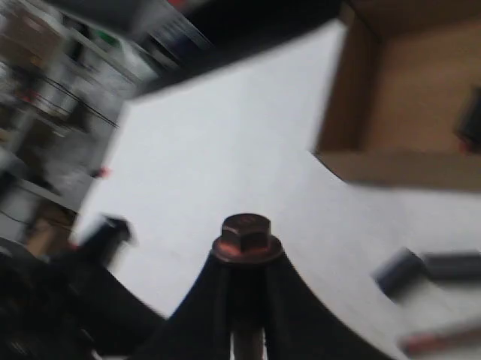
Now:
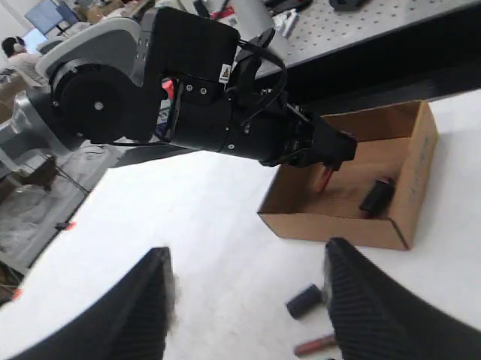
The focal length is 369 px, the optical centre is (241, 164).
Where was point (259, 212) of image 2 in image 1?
[315, 153]
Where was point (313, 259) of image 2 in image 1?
[395, 210]
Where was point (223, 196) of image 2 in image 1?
[267, 132]
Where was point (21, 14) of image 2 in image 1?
out of view
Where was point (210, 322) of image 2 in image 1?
hidden
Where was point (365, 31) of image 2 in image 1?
out of view
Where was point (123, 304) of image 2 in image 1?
on the gripper
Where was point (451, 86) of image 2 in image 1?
out of view
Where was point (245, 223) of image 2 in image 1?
[298, 165]
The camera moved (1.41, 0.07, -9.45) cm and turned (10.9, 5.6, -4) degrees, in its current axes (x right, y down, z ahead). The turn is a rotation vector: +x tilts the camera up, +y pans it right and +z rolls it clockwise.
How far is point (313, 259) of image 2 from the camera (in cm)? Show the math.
Same point in image 1: (395, 210)
Lens distortion: small
With the camera's turn undone = (395, 210) rotated by (-10.9, -5.6, 4) degrees = (354, 291)
Disparity in x = 354 - 313 = 41 px
Pixels from centre = 354 - 241 = 113 px
Depth = (focal length * move right - pixels from centre * move ahead) / disparity = (369 * 1.41 - 113 * (-9.45)) / 41 = (520.29 - (-1067.85)) / 41 = 1588.14 / 41 = 38.7 cm
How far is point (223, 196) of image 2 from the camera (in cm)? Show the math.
Same point in image 1: (267, 132)
Lens distortion: small
With the camera's turn undone = (267, 132) rotated by (-10.9, -5.6, 4) degrees = (231, 203)
Disparity in x = 231 - 223 = 8 px, too small to triangulate
Depth by eye ~ 56.6 cm
